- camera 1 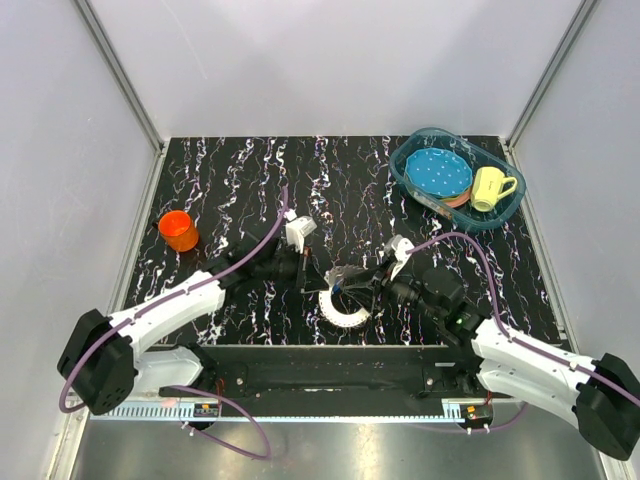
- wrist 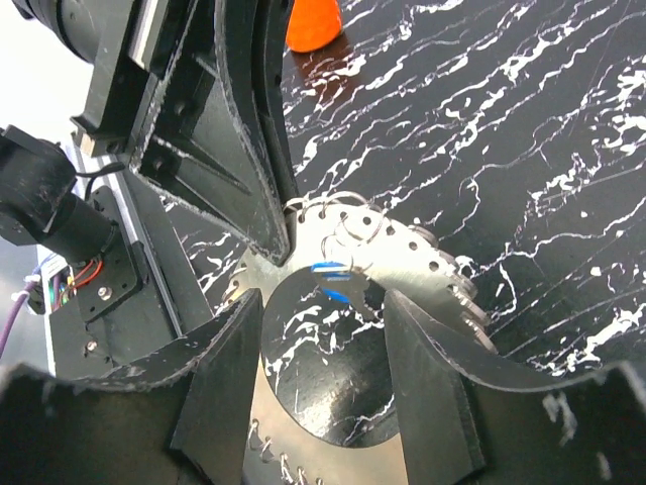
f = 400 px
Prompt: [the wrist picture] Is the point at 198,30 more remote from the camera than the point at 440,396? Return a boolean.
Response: true

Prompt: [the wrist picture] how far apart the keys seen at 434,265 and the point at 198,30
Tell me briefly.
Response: About 129 mm, straight-line.

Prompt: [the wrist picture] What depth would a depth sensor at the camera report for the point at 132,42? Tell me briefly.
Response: Somewhere near 149 mm.

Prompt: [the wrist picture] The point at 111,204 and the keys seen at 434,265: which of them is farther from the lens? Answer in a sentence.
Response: The point at 111,204 sits farther back.

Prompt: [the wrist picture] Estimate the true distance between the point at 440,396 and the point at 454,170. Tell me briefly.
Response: Straight line: 313 mm.

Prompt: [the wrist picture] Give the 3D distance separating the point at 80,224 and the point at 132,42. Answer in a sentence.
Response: I'd say 326 mm.

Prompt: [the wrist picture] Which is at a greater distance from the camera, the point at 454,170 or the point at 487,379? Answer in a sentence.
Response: The point at 454,170 is more distant.

